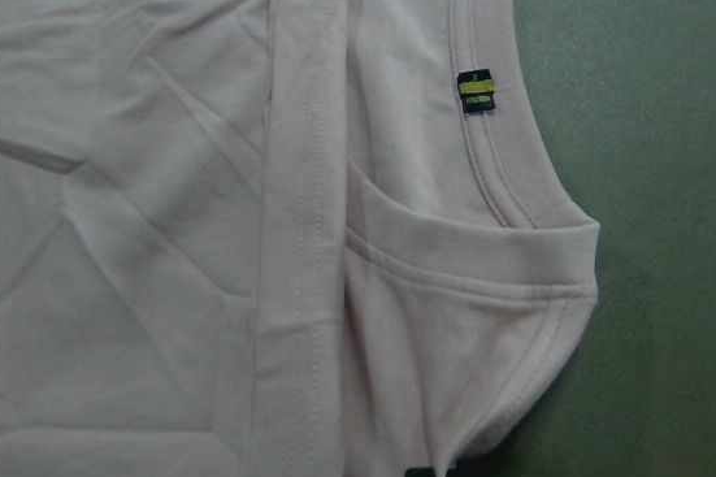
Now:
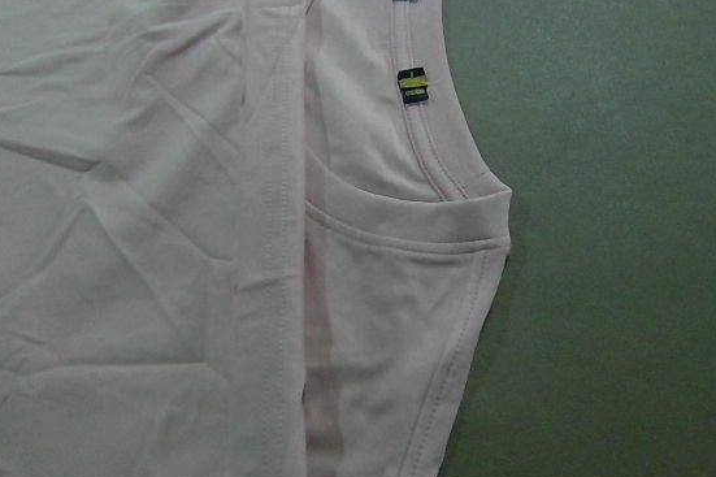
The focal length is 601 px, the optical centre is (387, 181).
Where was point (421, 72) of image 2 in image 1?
[487, 75]
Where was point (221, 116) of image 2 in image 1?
[240, 113]
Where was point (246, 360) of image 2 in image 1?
[267, 430]
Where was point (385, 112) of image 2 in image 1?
[441, 121]
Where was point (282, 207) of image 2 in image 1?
[316, 233]
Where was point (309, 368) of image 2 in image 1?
[350, 444]
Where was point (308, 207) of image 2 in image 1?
[347, 232]
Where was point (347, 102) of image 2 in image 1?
[398, 105]
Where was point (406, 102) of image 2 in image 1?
[466, 110]
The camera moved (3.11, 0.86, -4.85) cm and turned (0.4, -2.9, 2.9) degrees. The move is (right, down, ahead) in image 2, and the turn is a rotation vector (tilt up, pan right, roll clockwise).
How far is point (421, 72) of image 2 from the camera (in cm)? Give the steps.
Match in image 1: (487, 75)
Lens distortion: small
With the camera's turn undone = (487, 75) rotated by (-0.4, 2.9, -2.9) degrees = (513, 73)
Disparity in x = 513 - 421 = 92 px
Pixels from centre = 513 - 387 = 126 px
Depth = (focal length × move right - pixels from centre × move ahead) / disparity = (601 × 3.11 - 126 × (-4.85)) / 92 = (1869.11 - (-611.1)) / 92 = 2480.21 / 92 = 27.0 cm
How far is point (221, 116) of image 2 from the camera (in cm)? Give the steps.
Match in image 1: (240, 113)
Lens distortion: small
With the camera's turn undone = (240, 113) rotated by (-0.4, 2.9, -2.9) degrees = (269, 125)
Disparity in x = 269 - 221 = 48 px
Pixels from centre = 269 - 387 = -118 px
Depth = (focal length × move right - pixels from centre × move ahead) / disparity = (601 × 3.11 - (-118) × (-4.85)) / 48 = (1869.11 - 572.3) / 48 = 1296.81 / 48 = 27.0 cm
